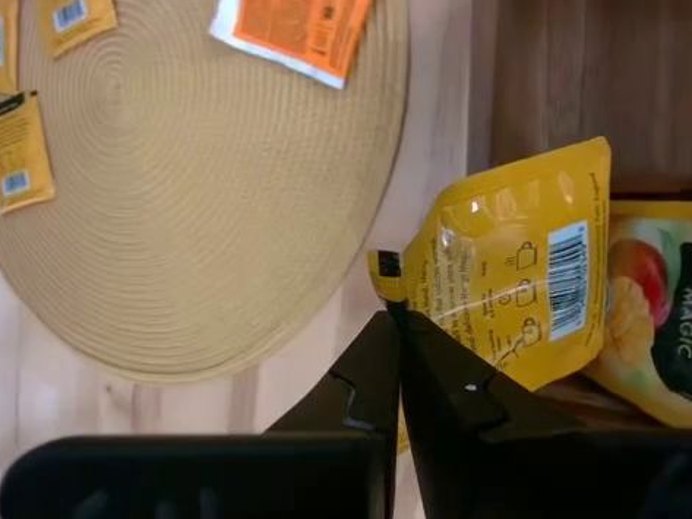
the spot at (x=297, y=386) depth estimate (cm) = 26.1
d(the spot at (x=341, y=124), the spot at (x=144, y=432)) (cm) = 24.3
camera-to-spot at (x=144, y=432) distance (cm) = 32.1
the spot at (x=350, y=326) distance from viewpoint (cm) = 24.1
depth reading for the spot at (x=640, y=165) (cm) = 17.3
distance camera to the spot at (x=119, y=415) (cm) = 33.1
